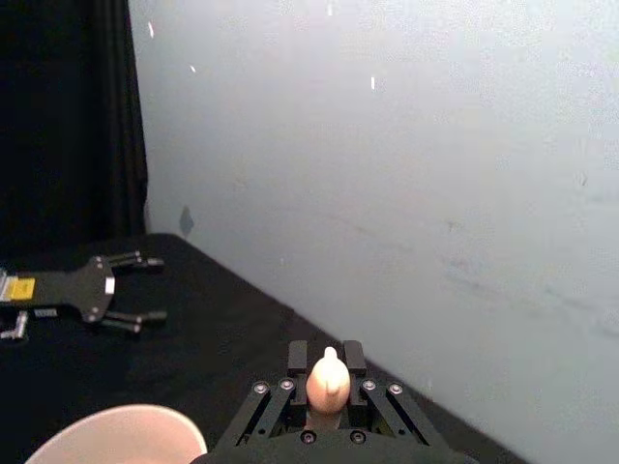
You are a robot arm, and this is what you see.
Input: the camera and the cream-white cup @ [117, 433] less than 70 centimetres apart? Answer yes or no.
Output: yes
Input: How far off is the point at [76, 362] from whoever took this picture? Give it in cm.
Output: Its depth is about 47.6 centimetres.
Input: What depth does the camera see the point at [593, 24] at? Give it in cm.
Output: 29.6 centimetres.
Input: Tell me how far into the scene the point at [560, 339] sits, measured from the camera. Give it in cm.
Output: The point at [560, 339] sits about 35.5 centimetres away.
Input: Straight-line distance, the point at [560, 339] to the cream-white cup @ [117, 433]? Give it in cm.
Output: It's about 40.7 centimetres.
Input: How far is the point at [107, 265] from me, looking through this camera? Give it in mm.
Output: The point at [107, 265] sits about 415 millimetres away.
